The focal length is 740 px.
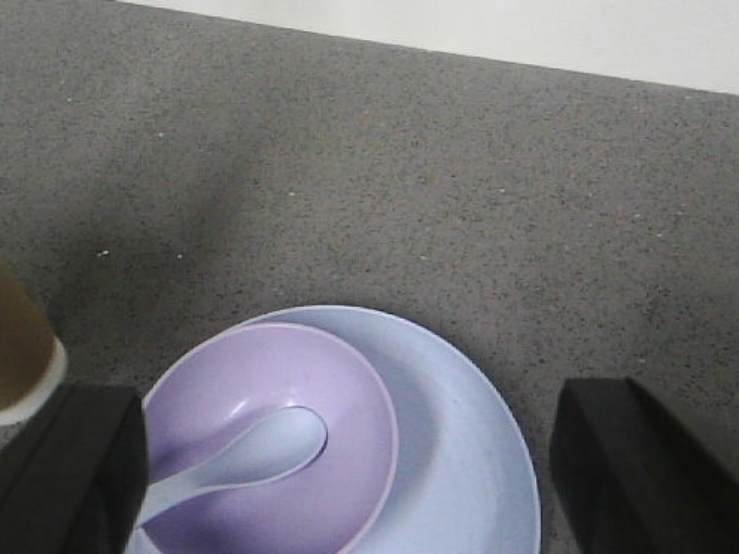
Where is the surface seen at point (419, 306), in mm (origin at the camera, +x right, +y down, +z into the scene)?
(32, 19, 475)

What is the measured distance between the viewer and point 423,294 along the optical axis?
1.574 ft

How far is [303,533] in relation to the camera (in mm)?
380

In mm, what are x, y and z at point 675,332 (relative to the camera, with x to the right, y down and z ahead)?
(184, 33, 454)

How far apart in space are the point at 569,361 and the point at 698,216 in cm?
14.9

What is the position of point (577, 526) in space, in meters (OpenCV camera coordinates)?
(0.030, 0.036, 0.109)

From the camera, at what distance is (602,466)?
0.10 meters

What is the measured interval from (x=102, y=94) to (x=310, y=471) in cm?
38.7

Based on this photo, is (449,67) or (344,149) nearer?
(344,149)

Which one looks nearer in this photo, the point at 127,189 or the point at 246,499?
the point at 246,499

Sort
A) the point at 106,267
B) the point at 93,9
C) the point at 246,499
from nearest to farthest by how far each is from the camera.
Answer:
1. the point at 246,499
2. the point at 106,267
3. the point at 93,9

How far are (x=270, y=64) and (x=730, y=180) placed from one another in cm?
37.0

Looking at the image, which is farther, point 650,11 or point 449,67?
point 449,67

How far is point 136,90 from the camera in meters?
0.62

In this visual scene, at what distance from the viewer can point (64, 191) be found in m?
0.55

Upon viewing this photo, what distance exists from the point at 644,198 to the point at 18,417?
0.42 metres

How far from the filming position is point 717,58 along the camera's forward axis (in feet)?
1.79

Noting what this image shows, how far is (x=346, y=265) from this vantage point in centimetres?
49.6

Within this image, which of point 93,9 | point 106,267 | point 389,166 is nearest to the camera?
point 106,267

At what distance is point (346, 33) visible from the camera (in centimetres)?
63.7

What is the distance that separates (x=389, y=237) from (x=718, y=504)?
0.43m

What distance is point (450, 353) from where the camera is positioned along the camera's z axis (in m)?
0.42

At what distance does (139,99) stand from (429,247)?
0.29 m
